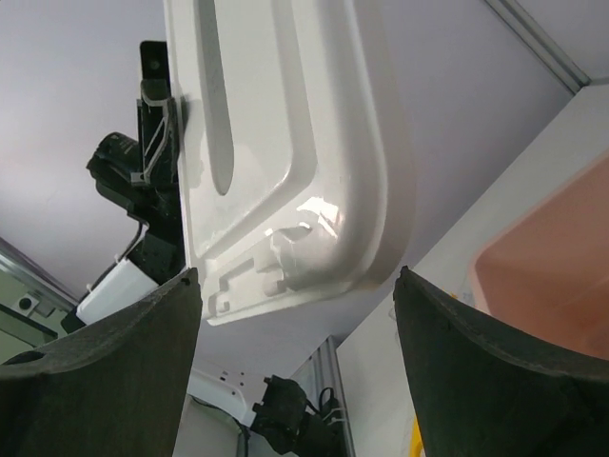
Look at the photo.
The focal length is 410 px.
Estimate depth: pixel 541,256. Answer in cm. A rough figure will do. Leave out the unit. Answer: 41
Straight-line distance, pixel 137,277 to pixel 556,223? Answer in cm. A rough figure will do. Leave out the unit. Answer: 45
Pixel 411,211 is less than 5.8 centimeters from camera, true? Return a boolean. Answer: False
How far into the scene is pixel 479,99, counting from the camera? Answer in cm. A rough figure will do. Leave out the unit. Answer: 82
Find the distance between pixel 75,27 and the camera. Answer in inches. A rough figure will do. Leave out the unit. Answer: 30
